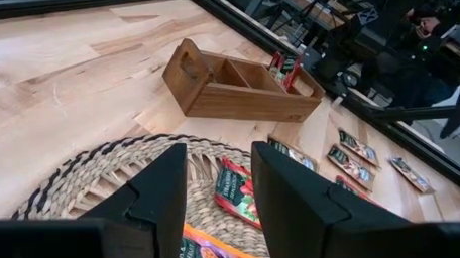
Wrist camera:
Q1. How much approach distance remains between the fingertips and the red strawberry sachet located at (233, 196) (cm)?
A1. 16.0 cm

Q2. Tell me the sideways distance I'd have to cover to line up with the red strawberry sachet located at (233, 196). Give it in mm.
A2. 28 mm right

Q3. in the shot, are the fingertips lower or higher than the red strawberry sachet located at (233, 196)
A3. higher

